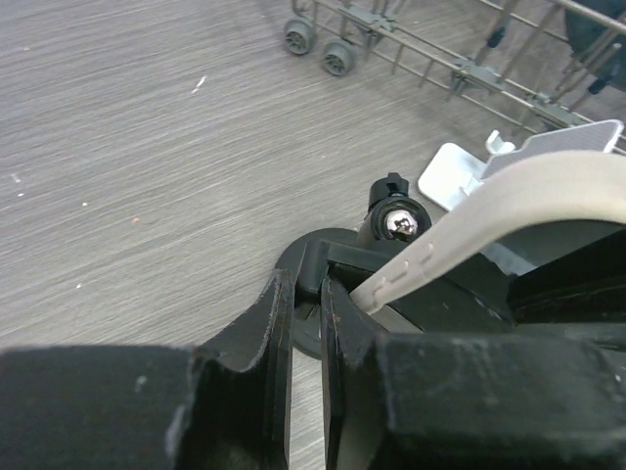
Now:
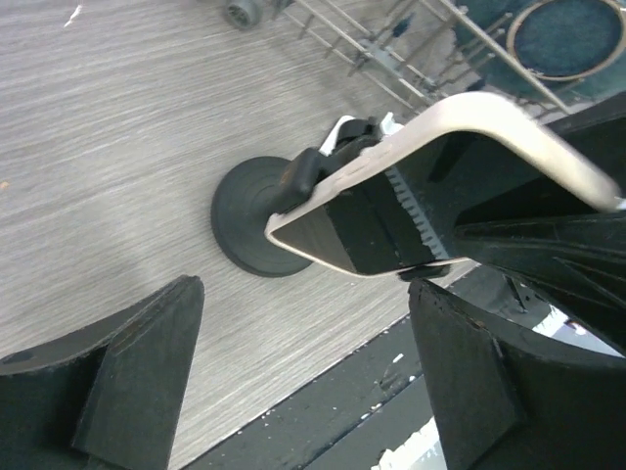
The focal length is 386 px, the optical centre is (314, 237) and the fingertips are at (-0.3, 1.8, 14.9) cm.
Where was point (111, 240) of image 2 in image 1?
[214, 268]
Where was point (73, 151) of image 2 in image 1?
[190, 190]
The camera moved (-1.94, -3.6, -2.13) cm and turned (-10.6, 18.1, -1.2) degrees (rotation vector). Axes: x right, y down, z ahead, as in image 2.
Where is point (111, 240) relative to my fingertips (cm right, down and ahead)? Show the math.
Same point in image 1: (214, 268)
Lens distortion: small
With the camera's turn undone = (214, 268) rotated by (10.6, -18.1, 1.2) degrees = (66, 191)
Disparity in y = 191 - 240 = -49 px
Pixels from centre = 191 - 237 = -46 px
Depth = (focal length × move down - pixels from centre × move ahead) / disparity = (386 × (-3.6) - (-46) × (-2.13)) / (-49) = (-1389.6 - 97.98) / (-49) = -1487.58 / (-49) = 30.4 cm
Right of the camera ≈ -16.2 cm
Down from the camera ≈ 0.3 cm
Offset = (right, down, depth) - fingertips = (-16.2, 0.3, 30.4) - (-0.3, 1.8, 14.9) = (-15.9, -1.5, 15.5) cm
Between the fingers? no
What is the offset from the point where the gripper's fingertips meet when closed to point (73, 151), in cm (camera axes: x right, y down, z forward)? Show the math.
Same point in image 1: (190, 190)
Lens distortion: small
With the camera's turn undone = (190, 190) rotated by (10.6, -18.1, 1.2) degrees = (26, 94)
Disparity in y = 94 - 151 = -57 px
Pixels from centre = 94 - 237 = -143 px
Depth = (focal length × move down - pixels from centre × move ahead) / disparity = (386 × (-3.6) - (-143) × (-2.13)) / (-57) = (-1389.6 - 304.59) / (-57) = -1694.19 / (-57) = 29.7 cm
Right of the camera ≈ -18.7 cm
Down from the camera ≈ -6.7 cm
Offset = (right, down, depth) - fingertips = (-18.7, -6.7, 29.7) - (-0.3, 1.8, 14.9) = (-18.4, -8.5, 14.8) cm
Between the fingers? no
